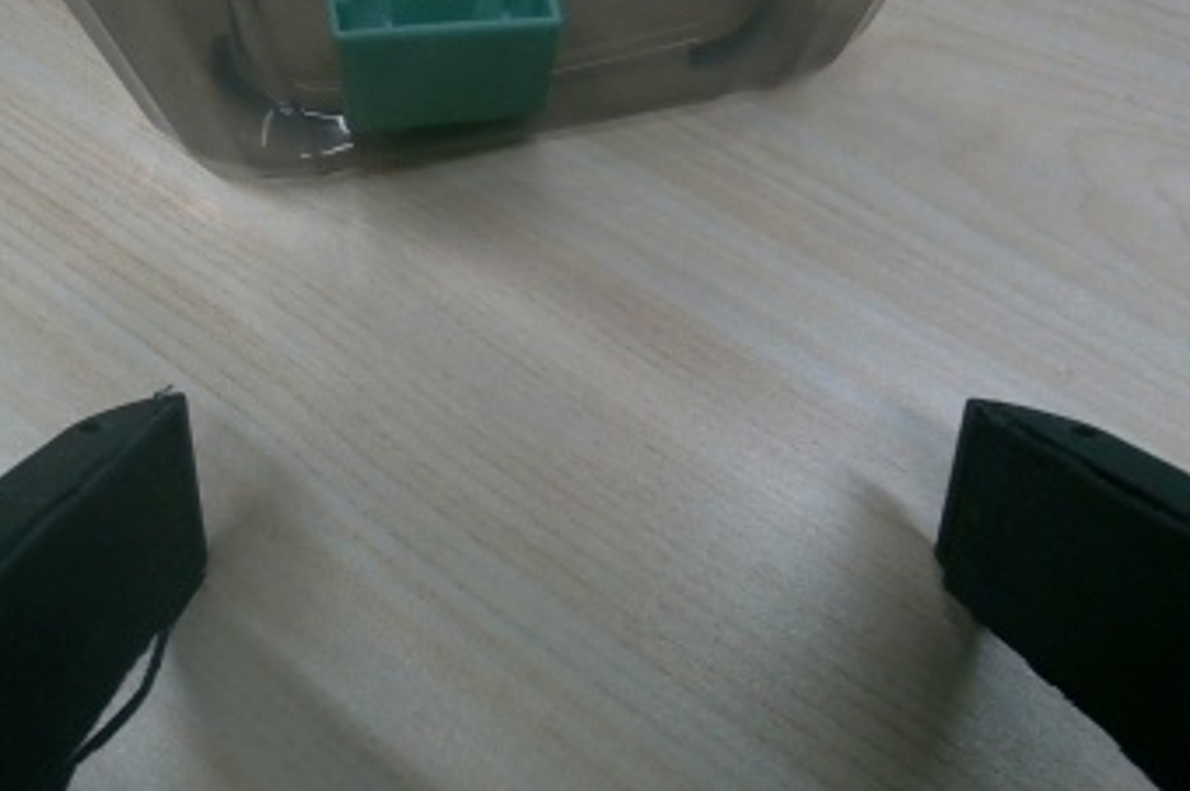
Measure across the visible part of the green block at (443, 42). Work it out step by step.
Actual size ~ 3.0 cm
Edge pixels: (337, 42), (554, 42)
Size in pixels = 554 - 337 = 217 px
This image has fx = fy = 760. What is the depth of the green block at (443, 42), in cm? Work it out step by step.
Distance from the camera = focal length * actual size / size in pixels = 760 * 3.0 / 217 = 10.5 cm
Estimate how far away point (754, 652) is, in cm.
9.1
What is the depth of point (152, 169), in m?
0.126
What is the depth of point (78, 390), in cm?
10.8
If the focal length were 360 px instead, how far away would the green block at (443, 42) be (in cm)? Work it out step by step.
Distance from the camera = focal length * actual size / size in pixels = 360 * 3.0 / 217 = 5.0 cm
